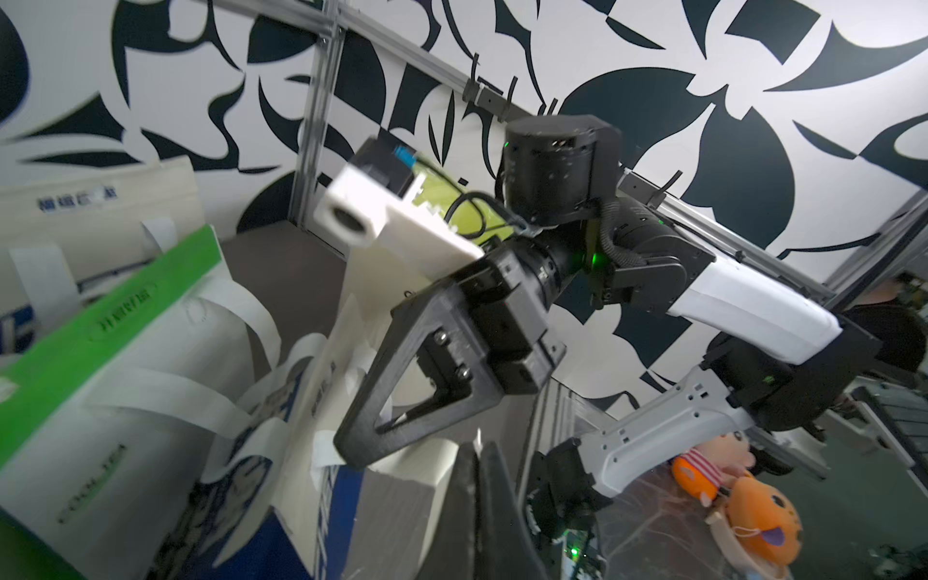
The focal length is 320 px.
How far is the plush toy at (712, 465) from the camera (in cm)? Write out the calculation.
Actual span ≈ 15.6 cm
Edge pixels: (683, 488), (746, 441)
Apparent span = √((746 − 683)² + (488 − 441)²) = 79 px
Distance from the camera = focal length × actual span / apparent span = 320 × 15.6 / 79 = 63.2 cm
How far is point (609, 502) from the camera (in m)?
0.415
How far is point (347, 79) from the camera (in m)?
0.687
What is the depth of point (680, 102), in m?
0.527
